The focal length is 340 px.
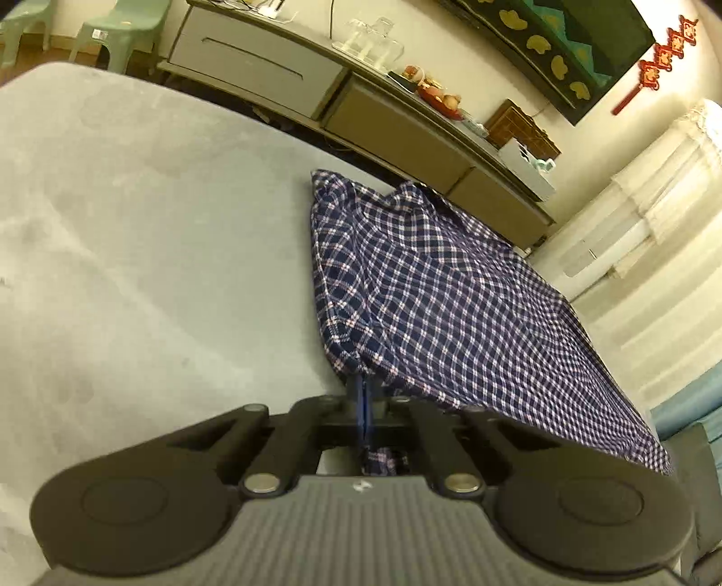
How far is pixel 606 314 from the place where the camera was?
1469 millimetres

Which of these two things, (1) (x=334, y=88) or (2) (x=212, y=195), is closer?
(2) (x=212, y=195)

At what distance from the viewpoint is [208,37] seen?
0.777m

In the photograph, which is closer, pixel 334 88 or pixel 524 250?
pixel 334 88

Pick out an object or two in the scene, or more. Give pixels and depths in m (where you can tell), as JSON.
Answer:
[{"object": "grey sofa cushion", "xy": [688, 477]}, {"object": "long low cabinet", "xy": [280, 68], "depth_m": 0.903}]

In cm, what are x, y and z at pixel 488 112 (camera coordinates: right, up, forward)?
(56.7, 88.6, 130.0)

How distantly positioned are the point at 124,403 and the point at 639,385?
1882 millimetres

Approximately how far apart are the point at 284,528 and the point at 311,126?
3.996 feet

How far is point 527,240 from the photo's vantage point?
1436 mm

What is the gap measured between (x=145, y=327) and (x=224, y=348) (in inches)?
1.40

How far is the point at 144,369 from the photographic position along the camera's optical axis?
0.344ft

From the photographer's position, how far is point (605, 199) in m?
1.361

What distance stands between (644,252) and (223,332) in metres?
1.974

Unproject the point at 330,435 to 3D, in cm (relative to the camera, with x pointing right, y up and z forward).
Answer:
(-1.0, -3.8, 9.1)

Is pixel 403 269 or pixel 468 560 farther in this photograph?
pixel 403 269

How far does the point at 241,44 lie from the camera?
0.819 metres

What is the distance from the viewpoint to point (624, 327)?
1.371 m

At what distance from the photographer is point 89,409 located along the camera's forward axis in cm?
8.3
